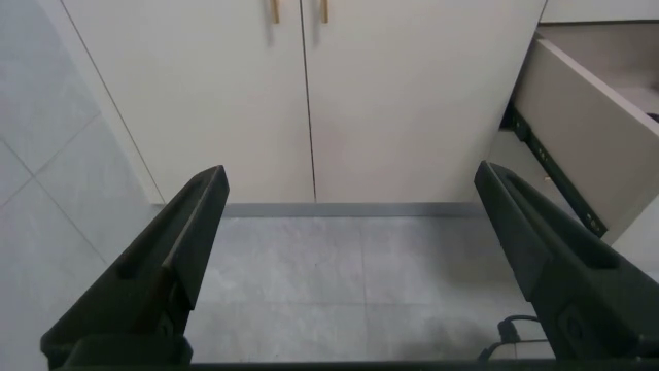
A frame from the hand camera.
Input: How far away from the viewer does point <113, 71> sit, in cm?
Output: 66.2cm
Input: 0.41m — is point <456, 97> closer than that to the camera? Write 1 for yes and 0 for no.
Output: 0
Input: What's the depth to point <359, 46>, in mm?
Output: 629mm
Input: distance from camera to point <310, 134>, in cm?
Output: 77.4cm
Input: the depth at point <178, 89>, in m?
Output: 0.690m
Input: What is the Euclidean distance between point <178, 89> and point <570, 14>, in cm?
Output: 75.2cm
